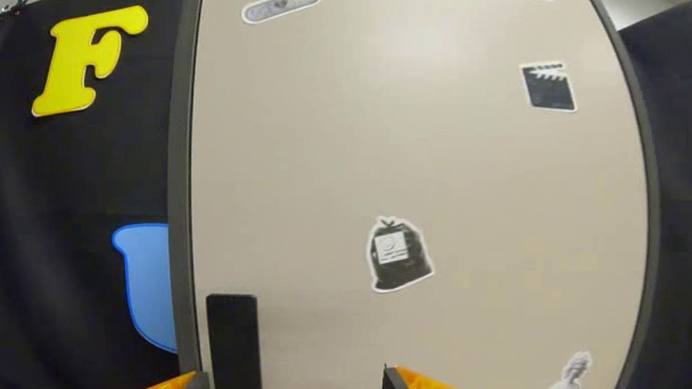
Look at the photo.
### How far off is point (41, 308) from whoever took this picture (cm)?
50.6 centimeters

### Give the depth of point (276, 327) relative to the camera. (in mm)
232 millimeters

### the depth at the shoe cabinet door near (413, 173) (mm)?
249 millimeters

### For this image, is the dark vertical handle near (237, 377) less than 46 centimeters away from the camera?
yes

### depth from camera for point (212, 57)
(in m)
0.253 meters

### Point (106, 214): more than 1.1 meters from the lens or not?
no

